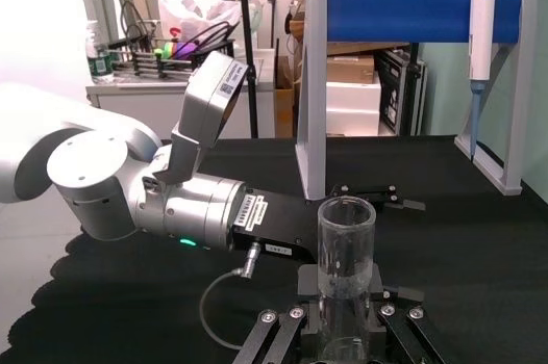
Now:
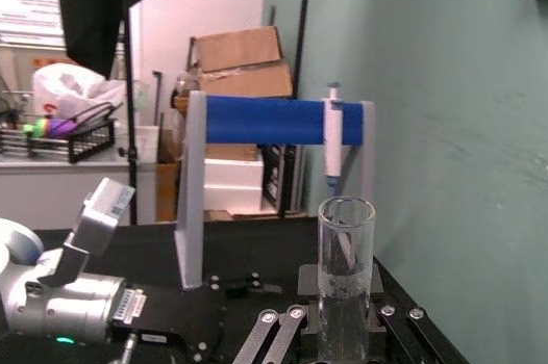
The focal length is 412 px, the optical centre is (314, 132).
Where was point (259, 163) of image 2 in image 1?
[377, 86]
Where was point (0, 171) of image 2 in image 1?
[138, 91]
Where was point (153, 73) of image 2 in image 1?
out of view
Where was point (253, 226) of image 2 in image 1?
[376, 143]
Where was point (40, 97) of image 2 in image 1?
[165, 21]
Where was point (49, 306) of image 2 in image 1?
[168, 205]
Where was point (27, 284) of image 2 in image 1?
[144, 179]
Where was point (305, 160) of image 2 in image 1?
[427, 83]
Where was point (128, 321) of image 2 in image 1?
[250, 229]
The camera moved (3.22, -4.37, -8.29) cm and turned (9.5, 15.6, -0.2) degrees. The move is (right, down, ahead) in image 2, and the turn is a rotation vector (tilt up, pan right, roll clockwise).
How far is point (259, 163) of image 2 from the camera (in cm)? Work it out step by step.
Same point in image 1: (377, 86)
Lens distortion: small
Without the rotation = (377, 86) rotated by (-9.5, -15.6, 0.2) degrees = (264, 155)
Disparity in y = 155 − 163 = -8 px, too small to triangulate
Estimated depth ≈ 182.7 cm
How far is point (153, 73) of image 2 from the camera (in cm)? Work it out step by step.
Same point in image 1: out of view, so can't triangulate
Estimated depth ≈ 258.7 cm
